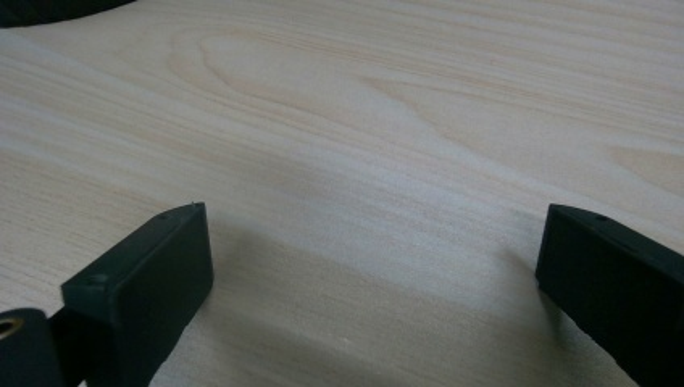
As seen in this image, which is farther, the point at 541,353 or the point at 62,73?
the point at 62,73

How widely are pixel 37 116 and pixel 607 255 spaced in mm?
175

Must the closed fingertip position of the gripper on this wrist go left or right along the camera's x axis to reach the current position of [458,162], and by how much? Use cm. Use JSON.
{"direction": "right", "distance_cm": 3.0}

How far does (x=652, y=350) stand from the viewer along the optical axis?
0.198 ft

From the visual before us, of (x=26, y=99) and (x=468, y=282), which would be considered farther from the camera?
(x=26, y=99)

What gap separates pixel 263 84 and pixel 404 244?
3.10 inches

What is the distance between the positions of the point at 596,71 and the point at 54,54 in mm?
214

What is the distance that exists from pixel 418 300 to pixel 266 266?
43mm

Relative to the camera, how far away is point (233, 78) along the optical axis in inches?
5.24

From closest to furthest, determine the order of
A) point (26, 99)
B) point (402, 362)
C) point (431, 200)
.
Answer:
1. point (402, 362)
2. point (431, 200)
3. point (26, 99)

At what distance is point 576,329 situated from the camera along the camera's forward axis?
0.299 feet

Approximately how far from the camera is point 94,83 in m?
0.13

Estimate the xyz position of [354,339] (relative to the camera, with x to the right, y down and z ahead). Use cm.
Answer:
(0.3, 3.8, 9.1)

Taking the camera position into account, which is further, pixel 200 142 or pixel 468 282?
pixel 200 142

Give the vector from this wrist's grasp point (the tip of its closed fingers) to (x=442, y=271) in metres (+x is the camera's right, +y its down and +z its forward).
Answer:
(0.020, 0.016, -0.014)

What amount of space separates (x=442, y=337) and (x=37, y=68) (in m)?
0.17

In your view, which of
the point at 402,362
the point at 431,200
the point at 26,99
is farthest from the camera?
the point at 26,99

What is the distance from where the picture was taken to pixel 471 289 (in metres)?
0.10

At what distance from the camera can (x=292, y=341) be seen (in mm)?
91

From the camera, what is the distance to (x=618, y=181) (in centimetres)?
11.2

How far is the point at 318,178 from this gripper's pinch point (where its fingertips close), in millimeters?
20

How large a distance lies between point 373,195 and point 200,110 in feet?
0.23

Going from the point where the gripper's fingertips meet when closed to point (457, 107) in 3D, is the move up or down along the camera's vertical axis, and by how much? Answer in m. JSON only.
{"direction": "up", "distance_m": 0.038}

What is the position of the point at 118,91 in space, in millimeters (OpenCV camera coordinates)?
(-84, -38, 131)

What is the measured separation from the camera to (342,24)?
0.481ft

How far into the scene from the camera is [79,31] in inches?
5.74

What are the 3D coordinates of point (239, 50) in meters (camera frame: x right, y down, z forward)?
(-0.041, -0.057, 0.140)
